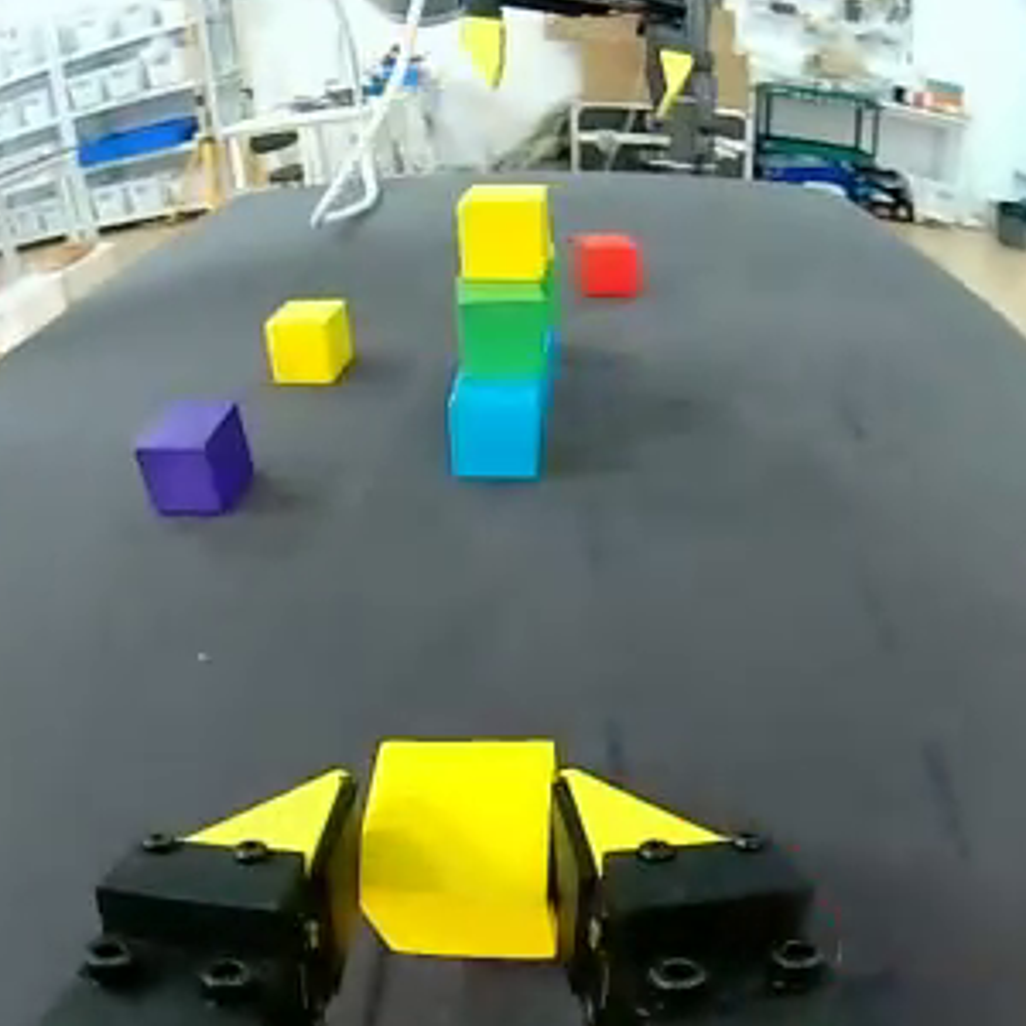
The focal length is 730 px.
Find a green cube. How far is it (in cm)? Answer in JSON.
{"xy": [507, 319], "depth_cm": 23.7}
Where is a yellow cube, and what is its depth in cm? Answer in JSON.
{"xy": [309, 330], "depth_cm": 31.0}
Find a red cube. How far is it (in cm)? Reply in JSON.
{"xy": [607, 261], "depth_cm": 38.8}
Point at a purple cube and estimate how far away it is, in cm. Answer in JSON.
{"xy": [196, 459], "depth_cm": 23.0}
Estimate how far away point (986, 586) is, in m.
0.192
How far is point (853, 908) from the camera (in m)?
0.121
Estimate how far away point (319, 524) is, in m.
0.237
